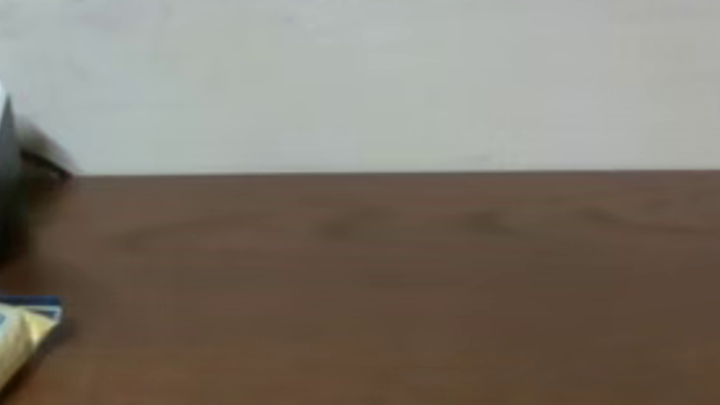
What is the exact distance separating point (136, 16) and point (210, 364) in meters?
0.268

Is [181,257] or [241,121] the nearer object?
[181,257]

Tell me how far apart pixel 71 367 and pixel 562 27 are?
1.238 ft

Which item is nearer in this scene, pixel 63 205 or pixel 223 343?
pixel 223 343

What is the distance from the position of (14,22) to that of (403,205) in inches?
11.28

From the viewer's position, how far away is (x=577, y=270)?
0.491 metres

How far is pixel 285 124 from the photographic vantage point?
600 mm

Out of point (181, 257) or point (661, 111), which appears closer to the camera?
point (181, 257)

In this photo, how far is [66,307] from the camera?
449 millimetres

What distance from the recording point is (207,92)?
1.927 feet

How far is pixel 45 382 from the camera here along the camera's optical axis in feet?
1.270

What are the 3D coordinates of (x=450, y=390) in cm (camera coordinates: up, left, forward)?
(-8.6, -4.1, 38.7)

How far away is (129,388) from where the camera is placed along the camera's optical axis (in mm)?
384

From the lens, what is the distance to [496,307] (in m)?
0.455

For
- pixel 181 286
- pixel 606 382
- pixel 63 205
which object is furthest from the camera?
pixel 63 205

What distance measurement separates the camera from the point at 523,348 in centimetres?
41.9

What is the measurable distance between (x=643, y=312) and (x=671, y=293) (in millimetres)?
27

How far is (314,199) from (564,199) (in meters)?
0.164

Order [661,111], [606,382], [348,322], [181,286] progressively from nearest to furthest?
[606,382]
[348,322]
[181,286]
[661,111]

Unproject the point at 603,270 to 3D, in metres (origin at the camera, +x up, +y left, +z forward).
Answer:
(-0.039, -0.136, 0.492)

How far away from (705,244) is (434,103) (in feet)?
0.637

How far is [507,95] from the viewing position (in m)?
0.597

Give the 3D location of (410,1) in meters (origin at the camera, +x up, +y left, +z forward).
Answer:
(0.127, -0.031, 0.568)
